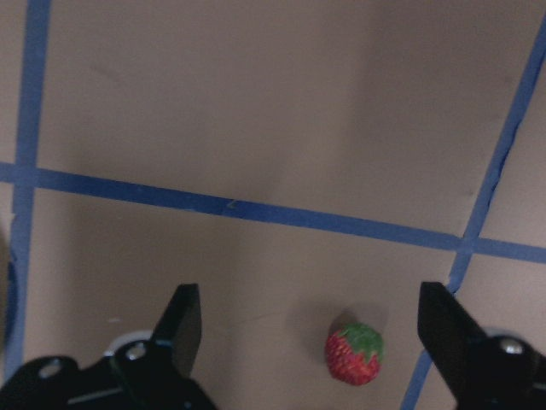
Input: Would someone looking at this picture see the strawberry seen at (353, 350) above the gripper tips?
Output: No.
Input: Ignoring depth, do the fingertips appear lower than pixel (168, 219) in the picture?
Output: Yes.
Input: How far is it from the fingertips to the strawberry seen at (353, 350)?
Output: Roughly 0.069 m.
